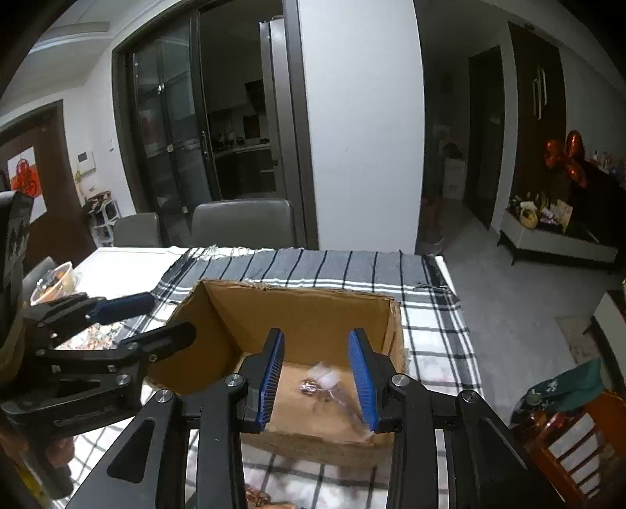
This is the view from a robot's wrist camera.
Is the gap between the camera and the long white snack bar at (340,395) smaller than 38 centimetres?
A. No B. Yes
B
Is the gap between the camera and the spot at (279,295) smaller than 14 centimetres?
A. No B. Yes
A
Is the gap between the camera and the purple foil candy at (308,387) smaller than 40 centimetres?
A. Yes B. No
A
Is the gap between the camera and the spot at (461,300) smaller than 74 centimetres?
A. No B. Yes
A
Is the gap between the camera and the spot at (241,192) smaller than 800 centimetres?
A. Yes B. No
A
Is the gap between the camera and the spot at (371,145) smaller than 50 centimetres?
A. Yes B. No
B
